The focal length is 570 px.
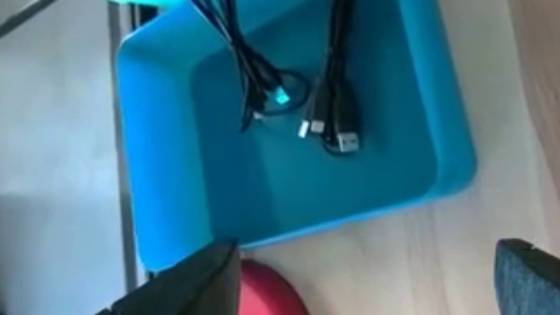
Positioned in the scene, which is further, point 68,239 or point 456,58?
point 68,239

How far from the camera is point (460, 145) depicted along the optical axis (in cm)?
31.0

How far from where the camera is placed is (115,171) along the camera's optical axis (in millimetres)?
2073

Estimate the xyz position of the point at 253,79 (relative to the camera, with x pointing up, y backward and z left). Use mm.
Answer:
(56, -409, 19)

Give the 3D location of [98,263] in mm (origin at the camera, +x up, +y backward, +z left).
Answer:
(-393, -2113, 668)

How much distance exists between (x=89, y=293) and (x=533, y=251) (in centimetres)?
224.5

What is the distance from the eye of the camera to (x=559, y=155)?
0.981 feet

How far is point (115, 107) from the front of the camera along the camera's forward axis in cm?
209.7

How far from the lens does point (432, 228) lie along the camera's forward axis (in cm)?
34.6

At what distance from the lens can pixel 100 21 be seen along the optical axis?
86.86 inches

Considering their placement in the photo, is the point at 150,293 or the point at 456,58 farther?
the point at 456,58

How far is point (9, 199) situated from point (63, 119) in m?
0.545

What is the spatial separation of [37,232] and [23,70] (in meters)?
0.730

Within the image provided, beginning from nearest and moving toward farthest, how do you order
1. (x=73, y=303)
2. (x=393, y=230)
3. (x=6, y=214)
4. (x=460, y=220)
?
(x=460, y=220) < (x=393, y=230) < (x=73, y=303) < (x=6, y=214)

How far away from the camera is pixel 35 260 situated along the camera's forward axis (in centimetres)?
241.3

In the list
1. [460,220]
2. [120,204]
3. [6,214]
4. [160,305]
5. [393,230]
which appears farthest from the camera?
[6,214]

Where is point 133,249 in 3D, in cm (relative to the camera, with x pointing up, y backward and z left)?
(-32.1, -198.1, 50.7)

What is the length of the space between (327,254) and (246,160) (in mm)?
106

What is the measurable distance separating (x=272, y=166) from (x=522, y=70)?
7.73 inches

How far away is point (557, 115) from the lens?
0.301m

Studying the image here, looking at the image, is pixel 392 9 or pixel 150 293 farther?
pixel 392 9

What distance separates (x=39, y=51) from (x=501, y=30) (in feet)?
8.192

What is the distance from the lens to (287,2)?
1.390ft
